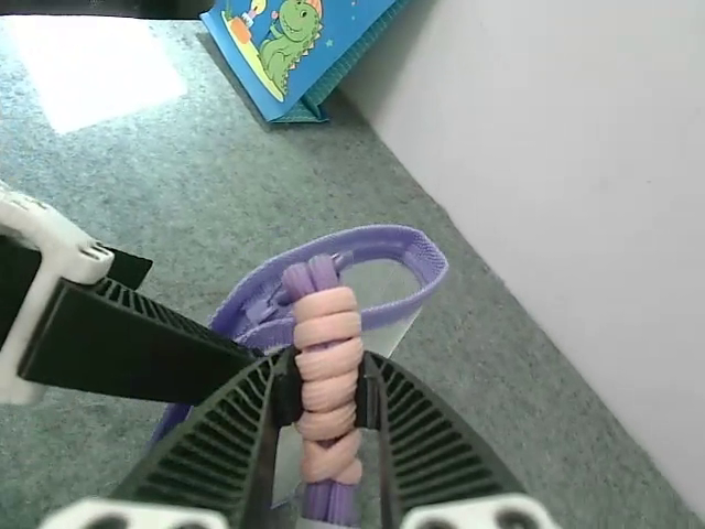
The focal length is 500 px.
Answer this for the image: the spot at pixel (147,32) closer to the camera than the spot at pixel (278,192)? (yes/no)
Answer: no
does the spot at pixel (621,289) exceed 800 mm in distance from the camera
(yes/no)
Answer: no
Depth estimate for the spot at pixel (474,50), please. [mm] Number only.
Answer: 503
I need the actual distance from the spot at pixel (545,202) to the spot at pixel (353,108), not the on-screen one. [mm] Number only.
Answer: 283
